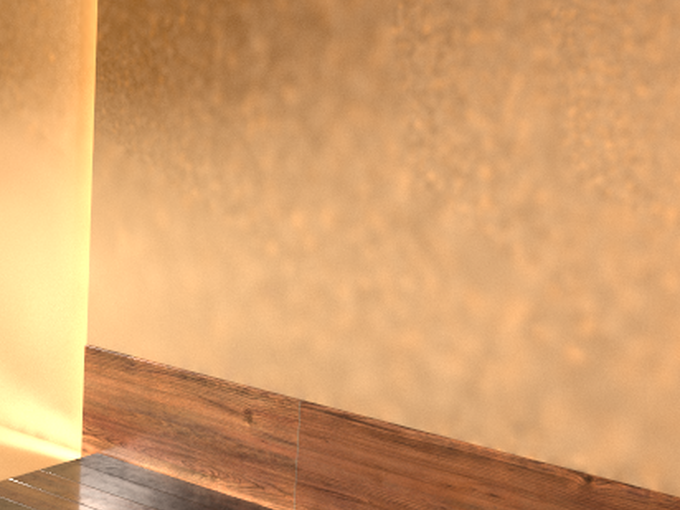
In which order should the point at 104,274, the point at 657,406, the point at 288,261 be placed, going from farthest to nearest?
the point at 104,274, the point at 288,261, the point at 657,406

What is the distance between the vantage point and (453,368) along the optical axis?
358 centimetres

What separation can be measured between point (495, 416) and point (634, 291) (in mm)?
476

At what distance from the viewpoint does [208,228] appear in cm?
399

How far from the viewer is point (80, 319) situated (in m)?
4.40

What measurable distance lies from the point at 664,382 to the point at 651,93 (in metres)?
0.63

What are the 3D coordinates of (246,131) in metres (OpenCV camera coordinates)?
(-0.25, -0.33, 3.88)

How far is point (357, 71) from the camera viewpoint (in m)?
3.66

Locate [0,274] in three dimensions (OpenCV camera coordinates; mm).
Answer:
(-1076, 63, 4578)

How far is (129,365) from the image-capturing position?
420cm

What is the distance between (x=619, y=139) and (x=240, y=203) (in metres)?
1.10

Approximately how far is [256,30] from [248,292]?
70 cm

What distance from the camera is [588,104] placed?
331 centimetres

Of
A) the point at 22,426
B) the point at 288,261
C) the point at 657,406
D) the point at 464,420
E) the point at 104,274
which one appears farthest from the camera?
the point at 22,426

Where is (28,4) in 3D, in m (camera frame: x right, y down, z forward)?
(-0.94, -0.76, 4.38)

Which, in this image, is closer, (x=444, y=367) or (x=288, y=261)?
(x=444, y=367)

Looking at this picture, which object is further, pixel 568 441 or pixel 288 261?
pixel 288 261

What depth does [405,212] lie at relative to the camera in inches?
142

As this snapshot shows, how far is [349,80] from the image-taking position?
3.67 metres

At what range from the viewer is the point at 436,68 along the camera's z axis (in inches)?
139

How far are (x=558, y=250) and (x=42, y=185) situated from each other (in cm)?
177

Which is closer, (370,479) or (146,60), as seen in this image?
(370,479)

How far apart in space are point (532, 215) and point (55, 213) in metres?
1.65
